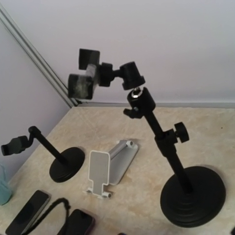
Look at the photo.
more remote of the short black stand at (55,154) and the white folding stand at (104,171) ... The short black stand.
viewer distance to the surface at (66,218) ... 20.5 inches.
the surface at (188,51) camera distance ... 20.0 inches.
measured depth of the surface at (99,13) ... 22.4 inches.
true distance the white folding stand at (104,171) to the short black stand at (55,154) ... 7.5 inches.
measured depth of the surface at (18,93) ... 33.8 inches.
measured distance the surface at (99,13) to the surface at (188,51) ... 9.1 inches.
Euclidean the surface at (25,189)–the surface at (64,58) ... 17.1 inches.
